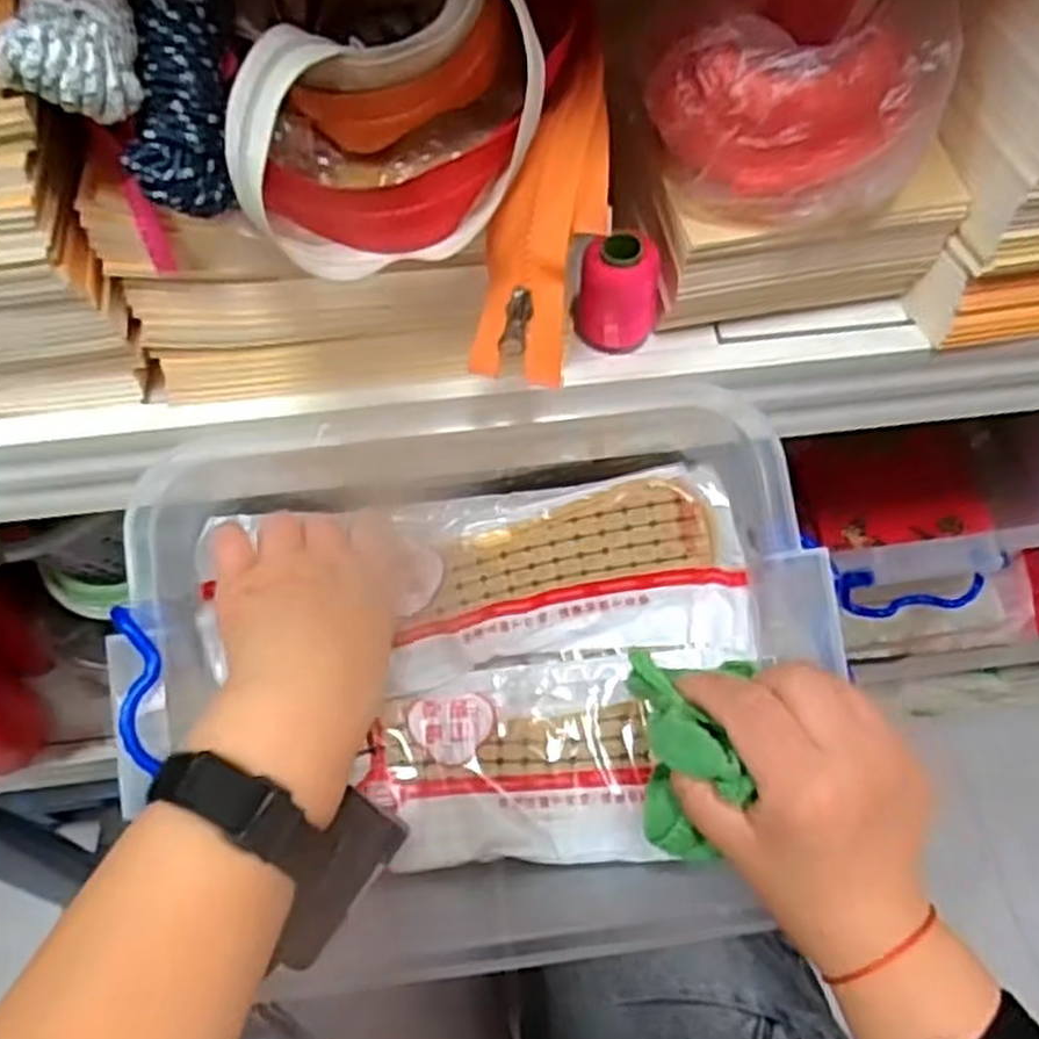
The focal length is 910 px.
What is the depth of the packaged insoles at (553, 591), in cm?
47.8
